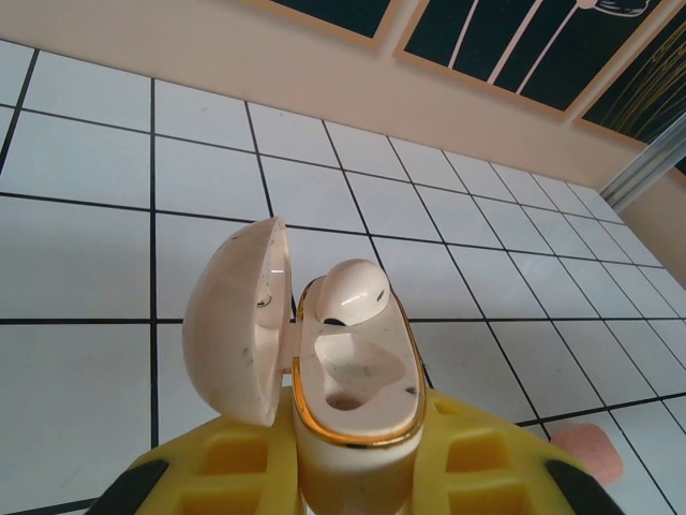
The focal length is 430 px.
- the earbud located at (x=356, y=289) width across (millimeters): 14
- camera proximity the lid located at (x=237, y=317) vs the earbud located at (x=356, y=289): lid
